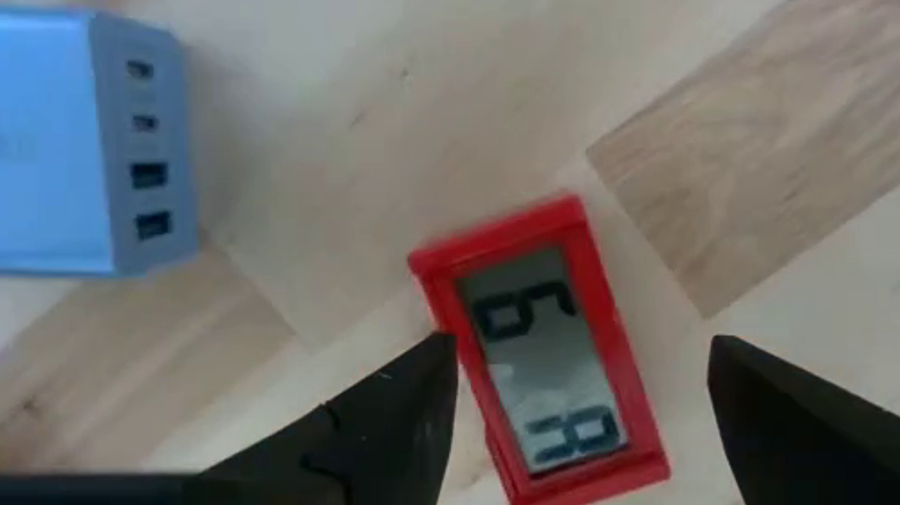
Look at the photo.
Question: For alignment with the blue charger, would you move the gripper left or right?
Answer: left

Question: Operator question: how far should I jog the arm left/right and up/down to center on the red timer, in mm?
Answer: 7 to the left, 6 down

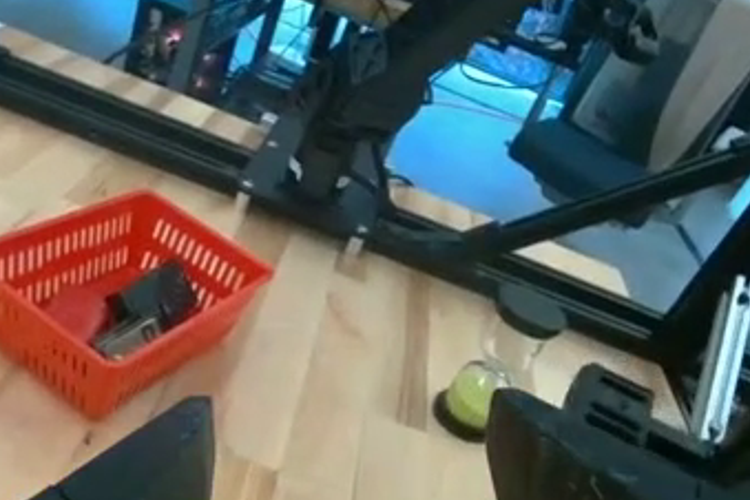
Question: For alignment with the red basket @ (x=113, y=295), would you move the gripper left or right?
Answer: left

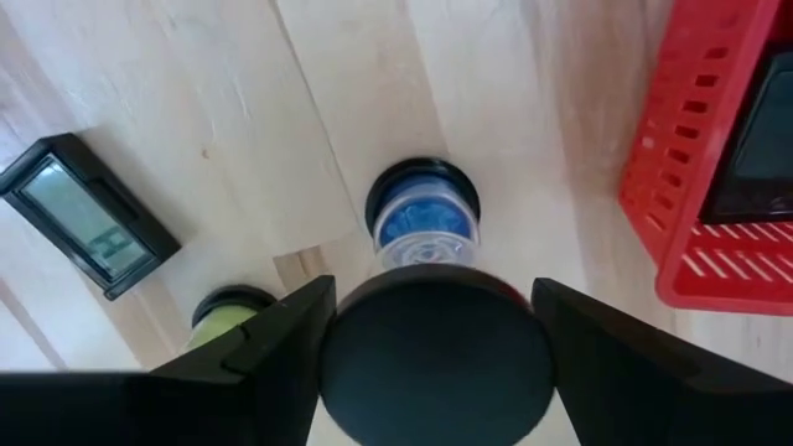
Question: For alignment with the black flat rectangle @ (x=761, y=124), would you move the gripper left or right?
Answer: right

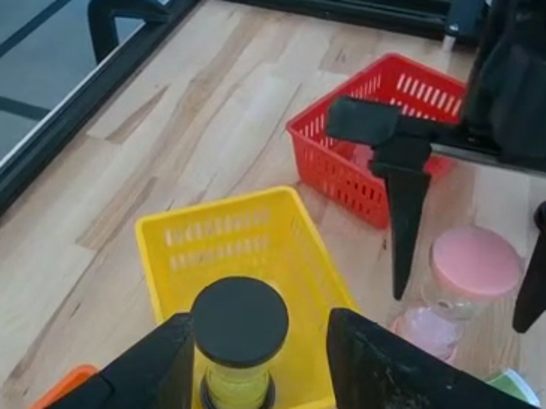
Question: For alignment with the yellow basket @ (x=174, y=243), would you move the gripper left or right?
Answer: left

